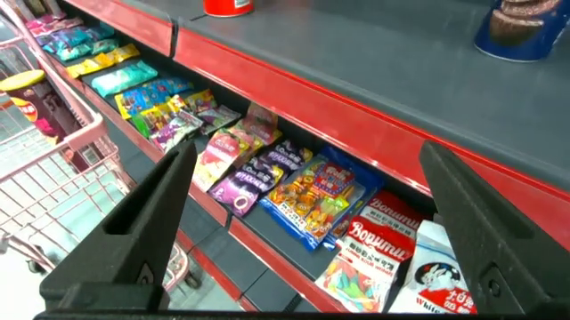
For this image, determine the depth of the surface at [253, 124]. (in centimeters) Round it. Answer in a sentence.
From the viewpoint of this photo, the surface at [253, 124] is 86 centimeters away.
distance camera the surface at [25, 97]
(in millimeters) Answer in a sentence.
From where the picture was taken, the surface at [25, 97] is about 498 millimeters away.
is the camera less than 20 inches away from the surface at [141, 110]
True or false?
false
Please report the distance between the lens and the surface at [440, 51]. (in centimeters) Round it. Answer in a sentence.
Along the camera's viewing axis, the surface at [440, 51] is 29 centimeters out.
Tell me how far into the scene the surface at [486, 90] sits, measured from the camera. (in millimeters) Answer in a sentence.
From where the picture was taken, the surface at [486, 90] is about 240 millimeters away.
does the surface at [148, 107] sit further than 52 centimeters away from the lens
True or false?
true
